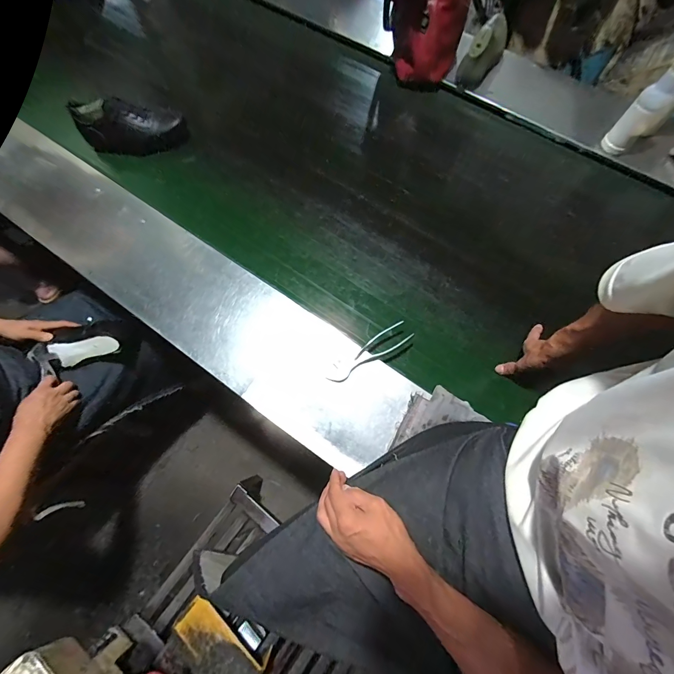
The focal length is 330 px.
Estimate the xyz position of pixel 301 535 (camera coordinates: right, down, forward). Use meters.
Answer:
(-0.053, 0.295, 0.489)

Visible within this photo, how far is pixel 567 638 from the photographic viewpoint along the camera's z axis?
31.0 cm

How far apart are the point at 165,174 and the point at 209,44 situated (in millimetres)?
466

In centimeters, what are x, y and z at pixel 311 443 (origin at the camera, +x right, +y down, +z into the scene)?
(-4.7, 19.8, 61.2)

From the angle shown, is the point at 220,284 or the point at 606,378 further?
the point at 220,284

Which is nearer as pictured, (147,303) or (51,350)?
(147,303)

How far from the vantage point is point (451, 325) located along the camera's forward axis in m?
0.722

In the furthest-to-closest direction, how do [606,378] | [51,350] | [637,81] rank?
[637,81], [51,350], [606,378]

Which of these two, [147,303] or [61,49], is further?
[61,49]

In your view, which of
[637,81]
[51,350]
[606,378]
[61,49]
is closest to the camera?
[606,378]

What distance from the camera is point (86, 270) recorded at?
760 millimetres

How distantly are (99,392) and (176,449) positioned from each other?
0.468 m

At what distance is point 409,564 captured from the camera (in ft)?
1.305

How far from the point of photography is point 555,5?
101.8cm

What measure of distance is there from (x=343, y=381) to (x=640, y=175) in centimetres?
90.9

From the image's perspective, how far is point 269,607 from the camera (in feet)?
1.620

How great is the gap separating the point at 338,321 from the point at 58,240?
725 mm

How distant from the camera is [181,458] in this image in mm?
1245

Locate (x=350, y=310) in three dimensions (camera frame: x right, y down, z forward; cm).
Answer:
(3.1, -6.0, 73.0)

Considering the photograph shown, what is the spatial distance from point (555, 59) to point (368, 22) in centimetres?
68.8

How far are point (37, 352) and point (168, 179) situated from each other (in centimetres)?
56.8

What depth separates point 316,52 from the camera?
0.943m

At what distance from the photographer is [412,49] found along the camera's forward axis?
854 mm
